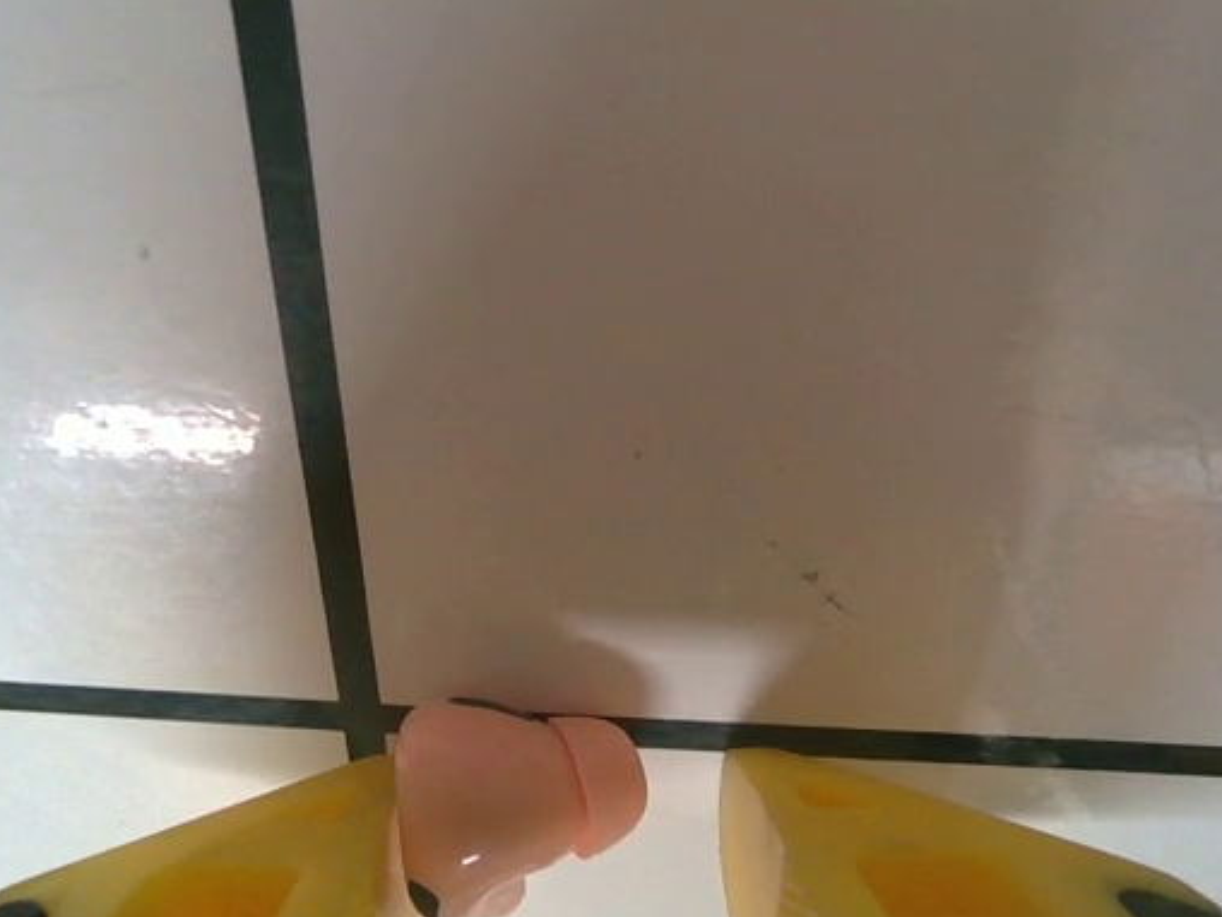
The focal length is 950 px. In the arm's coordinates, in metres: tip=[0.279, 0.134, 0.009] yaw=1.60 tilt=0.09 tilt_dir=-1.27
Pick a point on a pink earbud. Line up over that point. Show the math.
Pink earbud: at (508, 790)
Spot straight below the gripper: (568, 801)
Offset right in the picture ≈ -0.005 m
Offset up in the picture ≈ 0.010 m
Picture right, in the arm's axes = (cos(yaw), sin(yaw)) = (cos(1.60), sin(1.60)) = (-0.029, 1.000)
Picture up, in the arm's axes = (-sin(yaw), cos(yaw)) = (-1.000, -0.029)
Move = offset right * picture right + offset up * picture up = -0.005 * (-0.029, 1.000) + 0.010 * (-1.000, -0.029) = (-0.010, -0.005) m
New position = tip + move = (0.279, 0.134) + (-0.010, -0.005) = (0.269, 0.129) m
Distance to move = sqrt((-0.010)^2 + (-0.005)^2) = 0.011 m
Lined up to begin with (within 0.02 m)? 0.011 < 0.02, so yes
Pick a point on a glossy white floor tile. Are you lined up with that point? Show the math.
Glossy white floor tile: at (44, 482)
Spot straight below the gripper: (568, 801)
Offset right in the picture ≈ -0.043 m
Offset up in the picture ≈ 0.036 m
Picture right, in the arm's axes = (cos(yaw), sin(yaw)) = (cos(1.60), sin(1.60)) = (-0.029, 1.000)
Picture up, in the arm's axes = (-sin(yaw), cos(yaw)) = (-1.000, -0.029)
Move = offset right * picture right + offset up * picture up = -0.043 * (-0.029, 1.000) + 0.036 * (-1.000, -0.029) = (-0.035, -0.044) m
New position = tip + move = (0.279, 0.134) + (-0.035, -0.044) = (0.244, 0.090) m
Distance to move = sqrt((-0.035)^2 + (-0.044)^2) = 0.056 m
Lined up (within 0.02 m)? 0.056 >= 0.02, so no
